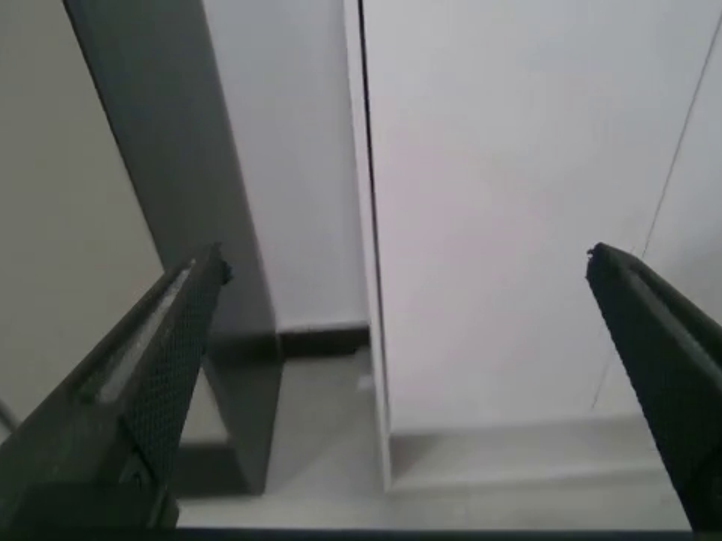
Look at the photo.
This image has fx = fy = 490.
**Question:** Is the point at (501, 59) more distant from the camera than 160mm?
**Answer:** Yes

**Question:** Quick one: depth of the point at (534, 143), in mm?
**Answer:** 337mm

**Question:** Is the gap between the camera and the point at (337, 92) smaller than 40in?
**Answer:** Yes

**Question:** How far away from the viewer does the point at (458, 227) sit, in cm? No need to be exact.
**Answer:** 38cm

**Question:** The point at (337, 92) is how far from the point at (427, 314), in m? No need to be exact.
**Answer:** 0.29m

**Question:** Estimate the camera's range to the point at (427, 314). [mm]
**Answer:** 431mm

